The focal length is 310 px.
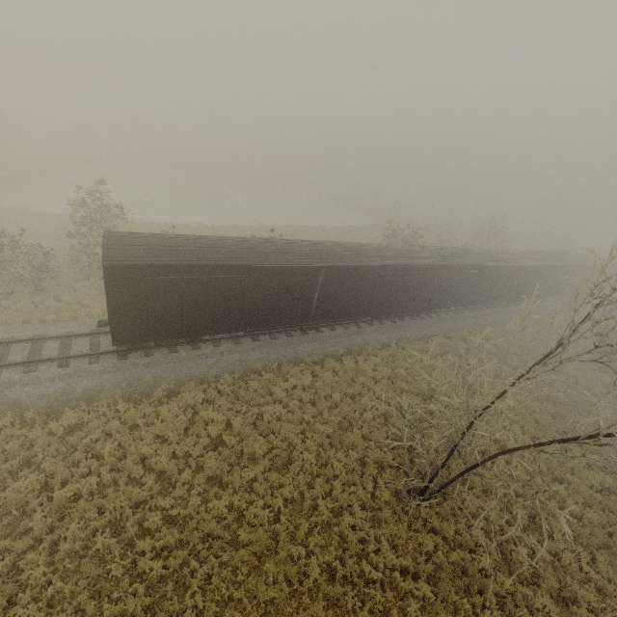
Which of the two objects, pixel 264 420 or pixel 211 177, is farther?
pixel 211 177

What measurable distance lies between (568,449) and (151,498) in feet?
62.1

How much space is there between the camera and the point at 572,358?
674 centimetres

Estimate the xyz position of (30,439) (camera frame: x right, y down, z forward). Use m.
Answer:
(-9.38, 4.41, 10.41)

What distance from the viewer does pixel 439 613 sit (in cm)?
873

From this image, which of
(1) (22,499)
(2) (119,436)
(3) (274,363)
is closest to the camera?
(1) (22,499)

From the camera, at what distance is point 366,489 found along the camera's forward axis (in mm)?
11445

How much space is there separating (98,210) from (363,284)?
1646 cm

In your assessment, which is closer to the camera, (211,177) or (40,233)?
(40,233)

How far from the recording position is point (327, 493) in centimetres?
1112

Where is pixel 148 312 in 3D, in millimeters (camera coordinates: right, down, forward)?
(-6493, 177, 12555)

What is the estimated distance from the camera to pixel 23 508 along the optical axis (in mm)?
8859

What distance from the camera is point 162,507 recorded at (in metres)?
9.62

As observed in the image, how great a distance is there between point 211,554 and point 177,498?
2.18 meters

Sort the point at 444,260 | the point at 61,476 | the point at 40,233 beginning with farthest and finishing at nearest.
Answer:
the point at 40,233
the point at 444,260
the point at 61,476

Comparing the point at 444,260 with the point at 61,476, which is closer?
the point at 61,476

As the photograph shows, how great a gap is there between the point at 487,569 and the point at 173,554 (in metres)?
9.69

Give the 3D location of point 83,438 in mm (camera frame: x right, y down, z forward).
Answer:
(-8004, 4610, 10969)

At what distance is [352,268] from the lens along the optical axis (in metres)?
16.6
